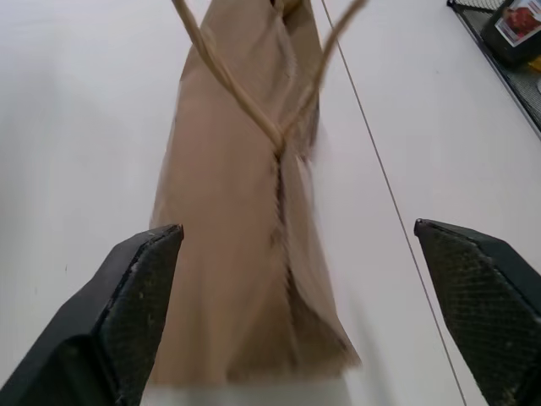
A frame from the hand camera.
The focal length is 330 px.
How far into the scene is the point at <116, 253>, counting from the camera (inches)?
Roughly 3.0 in
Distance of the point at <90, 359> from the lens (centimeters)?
Roughly 5.7 cm
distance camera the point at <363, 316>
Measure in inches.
Roughly 8.1 in
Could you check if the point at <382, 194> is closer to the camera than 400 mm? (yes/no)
Yes
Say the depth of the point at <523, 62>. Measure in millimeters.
Roughly 390 mm
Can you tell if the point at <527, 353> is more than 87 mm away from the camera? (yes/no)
No
